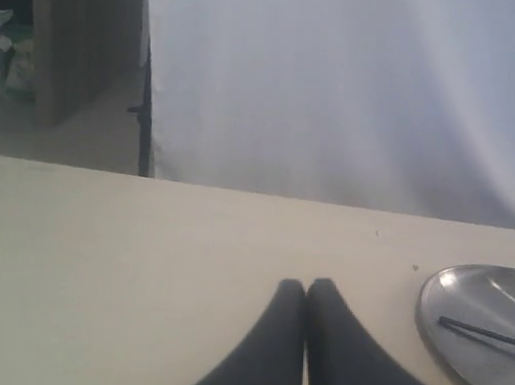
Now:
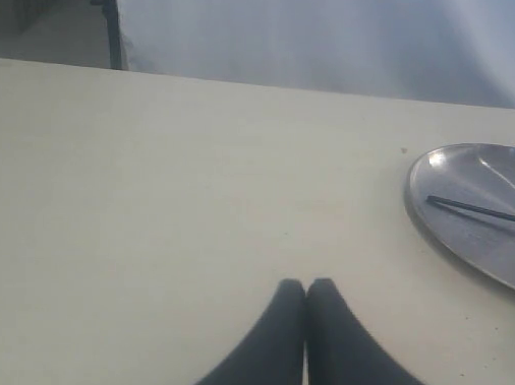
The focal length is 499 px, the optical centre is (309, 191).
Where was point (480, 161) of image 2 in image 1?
[491, 282]
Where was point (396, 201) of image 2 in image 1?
[407, 320]
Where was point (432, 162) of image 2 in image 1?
[443, 281]
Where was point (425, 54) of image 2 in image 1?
[436, 170]
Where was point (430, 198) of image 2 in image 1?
[441, 319]
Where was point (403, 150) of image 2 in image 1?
[415, 268]
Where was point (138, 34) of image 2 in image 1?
[168, 139]
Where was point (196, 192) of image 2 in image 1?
[212, 300]
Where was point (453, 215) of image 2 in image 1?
[464, 338]
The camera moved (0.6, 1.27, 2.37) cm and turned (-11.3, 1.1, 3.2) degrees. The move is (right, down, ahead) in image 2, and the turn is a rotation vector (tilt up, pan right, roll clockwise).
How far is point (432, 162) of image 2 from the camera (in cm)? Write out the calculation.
In image 1: (443, 281)
Lens distortion: small
With the camera's turn undone = (443, 281) rotated by (11.3, -1.1, -3.2) degrees = (433, 174)
Shift in y = 174 - 162 = 12 px
Pixels from centre = 174 - 191 = -17 px
Depth = (focal length · move down - pixels from centre · move ahead) / shift = (499 · 1.27 - (-17) · 2.37) / 12 = (633.73 - (-40.29)) / 12 = 674.02 / 12 = 56.2 cm
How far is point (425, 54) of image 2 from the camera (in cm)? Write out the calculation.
In image 1: (436, 170)
Lens distortion: small
With the camera's turn undone = (436, 170) rotated by (11.3, -1.1, -3.2) degrees = (425, 63)
Shift in y = 63 - 54 = 9 px, too small to triangulate
Depth ≈ 114.7 cm
